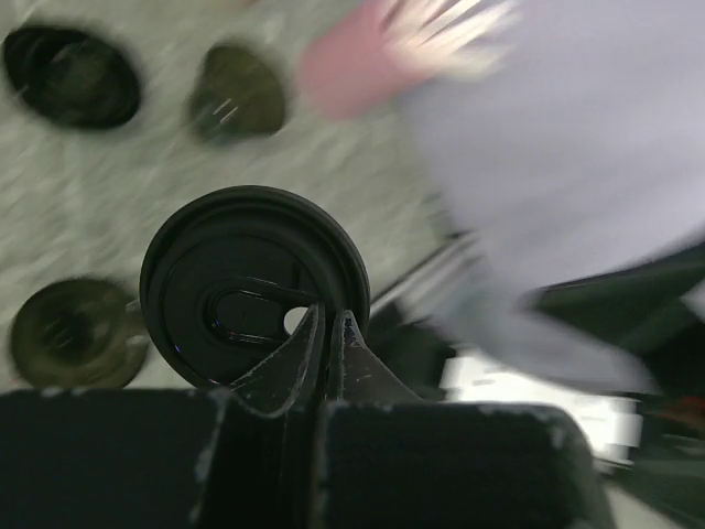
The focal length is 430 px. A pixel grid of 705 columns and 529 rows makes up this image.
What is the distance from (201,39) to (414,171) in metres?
0.343

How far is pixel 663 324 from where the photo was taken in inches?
8.75

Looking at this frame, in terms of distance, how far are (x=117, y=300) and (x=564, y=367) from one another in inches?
26.50

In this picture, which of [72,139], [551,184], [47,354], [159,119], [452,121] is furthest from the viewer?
[452,121]

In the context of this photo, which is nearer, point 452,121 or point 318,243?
point 318,243

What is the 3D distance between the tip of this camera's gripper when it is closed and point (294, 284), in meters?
0.020

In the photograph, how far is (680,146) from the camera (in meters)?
0.458

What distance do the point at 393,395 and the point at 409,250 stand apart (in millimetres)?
574

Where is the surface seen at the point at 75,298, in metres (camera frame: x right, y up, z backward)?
(-0.195, -0.022, -0.303)

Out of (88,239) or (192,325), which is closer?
(192,325)

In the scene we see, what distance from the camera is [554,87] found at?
1.697 ft

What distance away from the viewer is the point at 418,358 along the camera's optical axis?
448mm

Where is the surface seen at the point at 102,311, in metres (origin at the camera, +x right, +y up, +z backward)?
(-0.182, -0.032, -0.314)

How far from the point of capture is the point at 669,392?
21.7 cm

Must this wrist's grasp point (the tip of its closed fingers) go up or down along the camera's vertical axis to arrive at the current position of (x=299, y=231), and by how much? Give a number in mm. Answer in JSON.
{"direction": "up", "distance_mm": 30}

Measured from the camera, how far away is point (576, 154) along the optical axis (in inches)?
21.16

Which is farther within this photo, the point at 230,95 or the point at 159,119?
the point at 159,119

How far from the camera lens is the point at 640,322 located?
8.75 inches

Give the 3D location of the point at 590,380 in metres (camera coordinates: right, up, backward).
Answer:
(0.385, -0.182, -0.685)

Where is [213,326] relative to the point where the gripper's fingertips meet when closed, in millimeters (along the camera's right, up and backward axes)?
(-46, -5, -12)

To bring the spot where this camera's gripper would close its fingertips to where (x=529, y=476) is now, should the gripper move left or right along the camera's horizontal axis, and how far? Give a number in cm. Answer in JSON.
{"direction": "right", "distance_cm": 1.8}

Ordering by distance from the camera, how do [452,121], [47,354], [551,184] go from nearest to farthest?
1. [47,354]
2. [551,184]
3. [452,121]

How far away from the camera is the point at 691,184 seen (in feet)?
1.533

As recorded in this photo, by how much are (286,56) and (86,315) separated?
38.1 cm

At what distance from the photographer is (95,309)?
312 mm

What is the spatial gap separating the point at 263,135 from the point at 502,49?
1.110 feet

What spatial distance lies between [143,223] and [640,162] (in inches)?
21.45
